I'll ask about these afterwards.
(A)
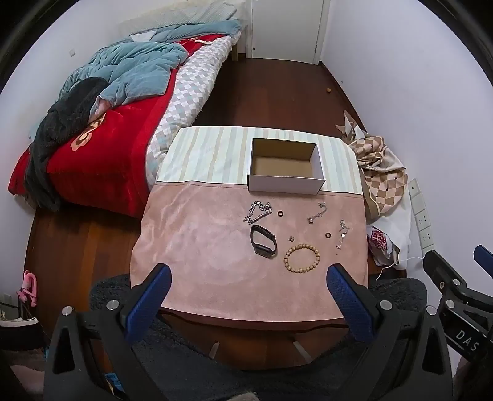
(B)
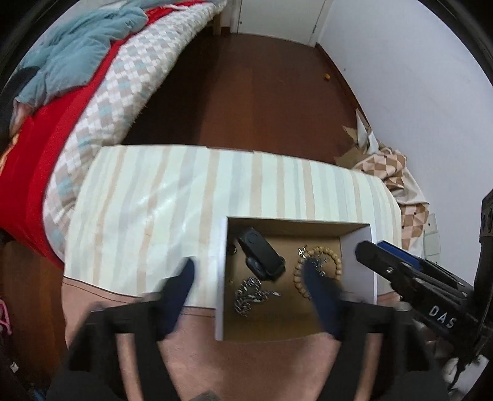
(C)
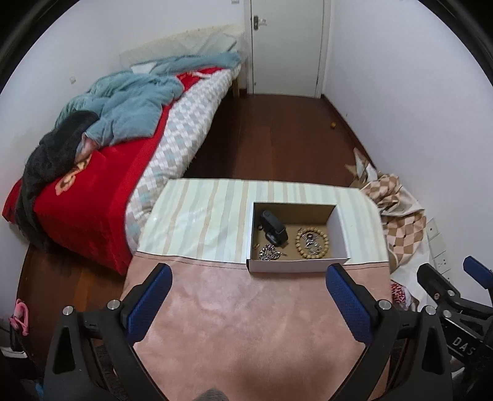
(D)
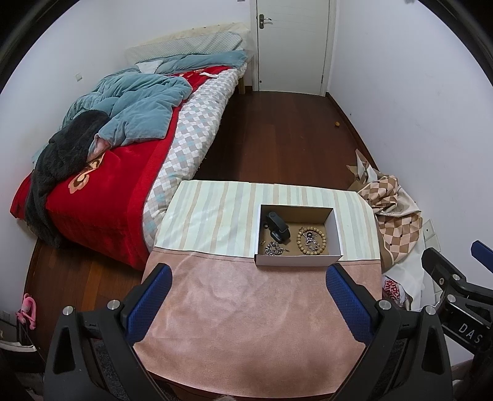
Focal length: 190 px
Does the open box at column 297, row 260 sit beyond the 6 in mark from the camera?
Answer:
Yes
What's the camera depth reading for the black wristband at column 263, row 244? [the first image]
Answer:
Approx. 16.2 in
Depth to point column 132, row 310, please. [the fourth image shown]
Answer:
Approx. 2.4 in
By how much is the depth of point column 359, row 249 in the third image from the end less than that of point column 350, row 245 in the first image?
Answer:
10.6 in
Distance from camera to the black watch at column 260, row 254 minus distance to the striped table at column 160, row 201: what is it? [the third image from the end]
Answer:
Approx. -2.1 in
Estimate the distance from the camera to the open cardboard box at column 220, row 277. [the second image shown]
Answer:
Approx. 6.2 in
